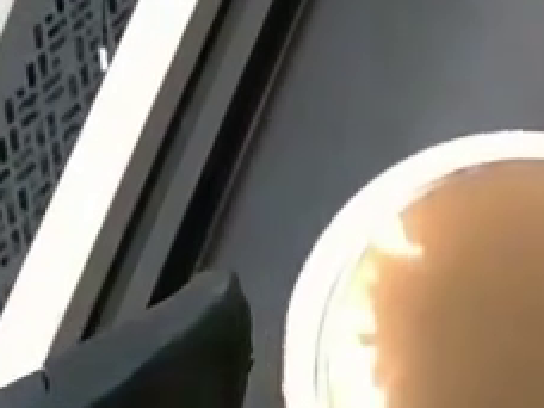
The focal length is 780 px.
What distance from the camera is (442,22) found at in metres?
0.218

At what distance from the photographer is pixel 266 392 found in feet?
0.704

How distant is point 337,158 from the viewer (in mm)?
219

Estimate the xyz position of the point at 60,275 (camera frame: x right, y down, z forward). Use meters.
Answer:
(-0.054, 0.019, 0.223)

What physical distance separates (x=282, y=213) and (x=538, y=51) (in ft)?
0.280

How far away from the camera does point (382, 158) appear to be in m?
0.215

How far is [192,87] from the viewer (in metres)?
0.229

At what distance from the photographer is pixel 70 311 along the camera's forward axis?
0.726ft

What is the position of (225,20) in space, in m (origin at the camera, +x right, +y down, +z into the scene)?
(-0.012, -0.053, 0.231)

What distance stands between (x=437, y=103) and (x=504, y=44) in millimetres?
26

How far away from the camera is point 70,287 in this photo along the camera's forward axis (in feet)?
0.726

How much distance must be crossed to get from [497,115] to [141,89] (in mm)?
98

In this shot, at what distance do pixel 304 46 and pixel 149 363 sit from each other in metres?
0.161

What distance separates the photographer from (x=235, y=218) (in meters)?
0.224

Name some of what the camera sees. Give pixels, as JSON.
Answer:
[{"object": "round tan-topped jar", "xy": [518, 363]}]
